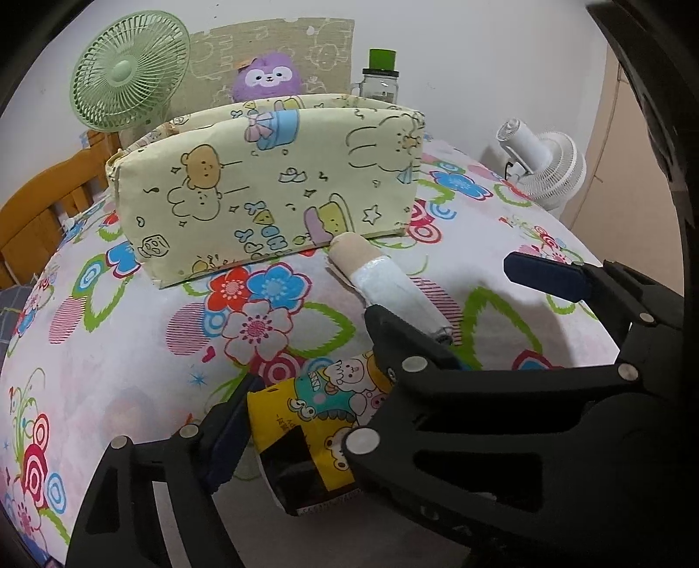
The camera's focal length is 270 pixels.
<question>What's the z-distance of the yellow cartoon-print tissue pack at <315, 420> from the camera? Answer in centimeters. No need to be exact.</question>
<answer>9 cm</answer>
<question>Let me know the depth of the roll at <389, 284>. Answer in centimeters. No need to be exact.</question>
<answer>15 cm</answer>
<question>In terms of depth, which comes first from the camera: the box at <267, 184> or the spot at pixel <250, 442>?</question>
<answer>The spot at pixel <250, 442></answer>
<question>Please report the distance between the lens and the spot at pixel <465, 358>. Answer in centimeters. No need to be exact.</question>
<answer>13 cm</answer>
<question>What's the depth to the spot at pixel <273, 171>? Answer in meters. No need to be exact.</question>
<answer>0.13 m</answer>
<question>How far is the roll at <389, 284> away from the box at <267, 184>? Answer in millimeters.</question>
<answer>88 mm</answer>
